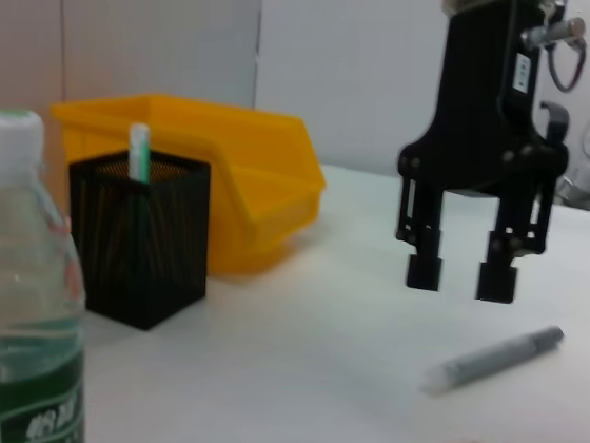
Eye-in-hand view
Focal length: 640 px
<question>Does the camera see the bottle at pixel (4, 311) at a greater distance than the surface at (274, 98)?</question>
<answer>Nope.</answer>
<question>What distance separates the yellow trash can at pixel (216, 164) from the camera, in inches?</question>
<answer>19.8 inches.</answer>
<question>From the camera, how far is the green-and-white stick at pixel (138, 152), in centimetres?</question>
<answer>46.6 centimetres.</answer>
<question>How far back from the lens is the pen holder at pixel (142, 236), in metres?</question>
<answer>0.421 metres.</answer>
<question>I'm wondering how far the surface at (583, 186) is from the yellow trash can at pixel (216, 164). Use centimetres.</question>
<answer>178.4 centimetres.</answer>
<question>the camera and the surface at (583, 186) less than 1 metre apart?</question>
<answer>Nope.</answer>
